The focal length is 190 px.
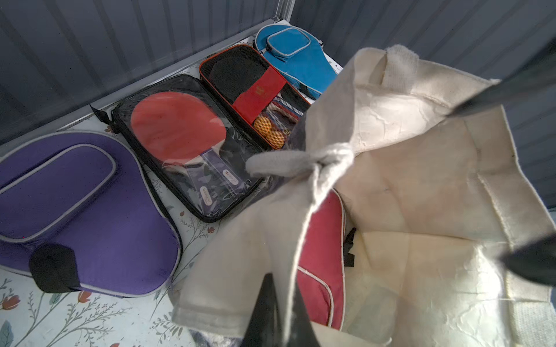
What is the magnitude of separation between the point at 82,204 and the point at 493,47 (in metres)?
0.85

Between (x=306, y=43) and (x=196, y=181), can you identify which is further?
(x=306, y=43)

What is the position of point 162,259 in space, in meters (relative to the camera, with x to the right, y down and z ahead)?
(-0.171, 0.120, 0.287)

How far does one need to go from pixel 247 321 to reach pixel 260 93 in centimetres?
42.0

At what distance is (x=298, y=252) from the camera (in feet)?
0.24

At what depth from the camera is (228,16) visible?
0.51m

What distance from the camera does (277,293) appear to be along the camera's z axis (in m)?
0.07

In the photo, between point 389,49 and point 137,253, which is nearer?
point 389,49

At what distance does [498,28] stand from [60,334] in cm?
91.5

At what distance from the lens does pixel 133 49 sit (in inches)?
14.76

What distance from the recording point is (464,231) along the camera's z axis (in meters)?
0.21

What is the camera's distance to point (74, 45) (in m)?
0.31

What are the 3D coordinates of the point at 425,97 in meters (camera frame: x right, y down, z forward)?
(0.105, -0.050, 0.138)

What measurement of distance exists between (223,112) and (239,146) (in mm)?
81

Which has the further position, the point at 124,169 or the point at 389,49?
the point at 124,169

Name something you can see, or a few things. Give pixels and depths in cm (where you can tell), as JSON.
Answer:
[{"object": "blue cover", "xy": [297, 63], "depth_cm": 52.0}, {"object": "clear case", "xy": [234, 168]}, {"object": "red-and-black case", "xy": [255, 86], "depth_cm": 44.6}, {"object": "purple cover", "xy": [90, 204], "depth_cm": 28.9}, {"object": "red paddle", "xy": [177, 129], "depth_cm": 36.1}]

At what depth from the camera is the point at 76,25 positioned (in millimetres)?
292

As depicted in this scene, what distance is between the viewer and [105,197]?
11.72 inches
